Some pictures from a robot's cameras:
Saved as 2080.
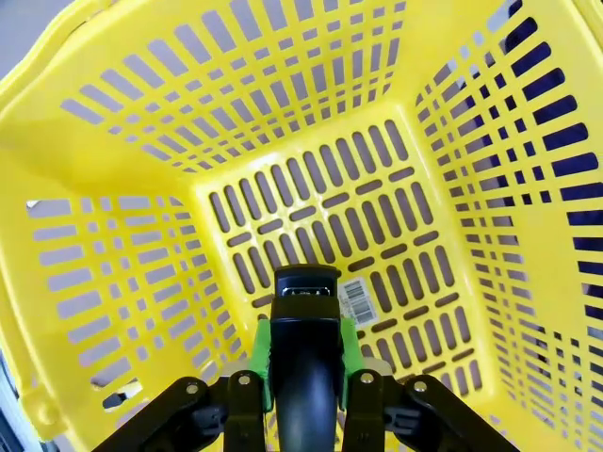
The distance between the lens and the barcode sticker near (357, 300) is 26.3cm.
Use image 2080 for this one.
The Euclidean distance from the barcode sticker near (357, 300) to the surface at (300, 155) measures 12.2cm.
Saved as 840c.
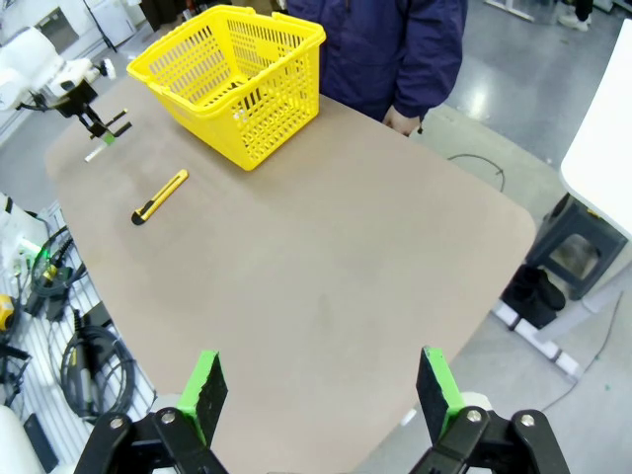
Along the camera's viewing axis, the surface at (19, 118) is 296.3cm out.
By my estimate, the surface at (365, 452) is 39.8cm from the camera.
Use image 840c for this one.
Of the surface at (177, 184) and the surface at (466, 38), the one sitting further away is the surface at (466, 38).
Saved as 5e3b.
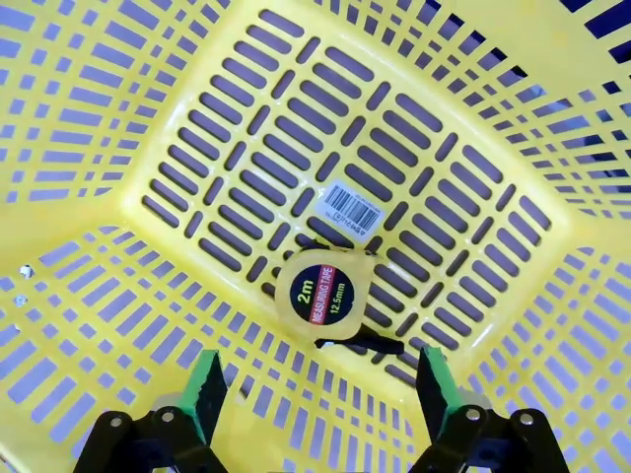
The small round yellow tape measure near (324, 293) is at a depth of 21.6cm.
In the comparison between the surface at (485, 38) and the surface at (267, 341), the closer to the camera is the surface at (485, 38).
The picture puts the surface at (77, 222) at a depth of 19.1cm.
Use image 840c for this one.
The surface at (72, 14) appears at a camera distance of 272.4cm.
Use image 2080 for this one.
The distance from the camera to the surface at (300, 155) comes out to 26.3cm.
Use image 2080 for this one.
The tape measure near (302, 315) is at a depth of 12.0cm.
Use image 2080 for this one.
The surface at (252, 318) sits 27.3cm from the camera.
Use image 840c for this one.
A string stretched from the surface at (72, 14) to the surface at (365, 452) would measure 464.1cm.
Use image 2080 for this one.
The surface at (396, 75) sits 20.9cm from the camera.
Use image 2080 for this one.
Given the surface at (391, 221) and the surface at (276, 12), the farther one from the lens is the surface at (391, 221).
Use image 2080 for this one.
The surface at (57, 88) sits 10.5cm from the camera.
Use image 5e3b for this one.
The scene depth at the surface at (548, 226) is 21.8cm.
